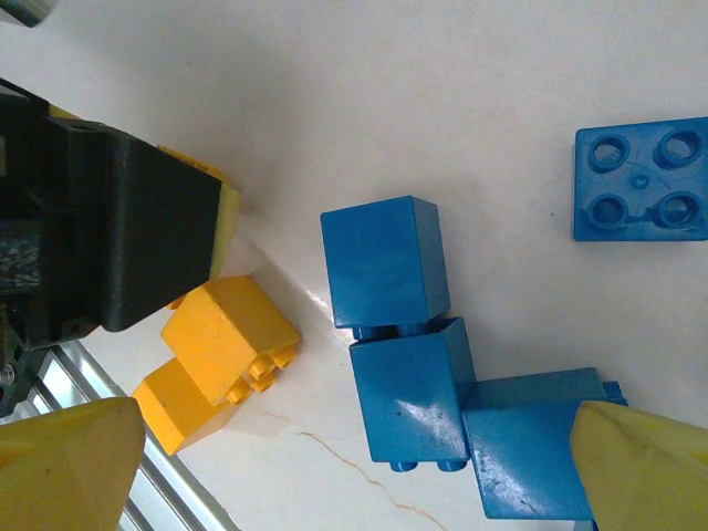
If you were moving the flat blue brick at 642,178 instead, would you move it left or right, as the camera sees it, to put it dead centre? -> left
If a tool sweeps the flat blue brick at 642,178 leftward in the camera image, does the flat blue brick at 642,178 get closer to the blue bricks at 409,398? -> yes
